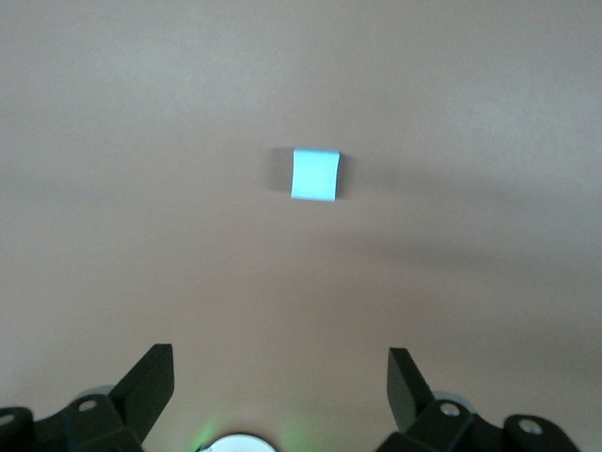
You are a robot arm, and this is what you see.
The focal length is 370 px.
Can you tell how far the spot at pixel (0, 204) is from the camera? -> Close to 56.2 cm.
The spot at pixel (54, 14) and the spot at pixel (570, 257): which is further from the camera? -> It's the spot at pixel (570, 257).
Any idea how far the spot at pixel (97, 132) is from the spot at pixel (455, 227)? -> Just about 55.1 cm.
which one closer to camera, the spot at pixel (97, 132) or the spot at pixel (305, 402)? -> Going with the spot at pixel (97, 132).
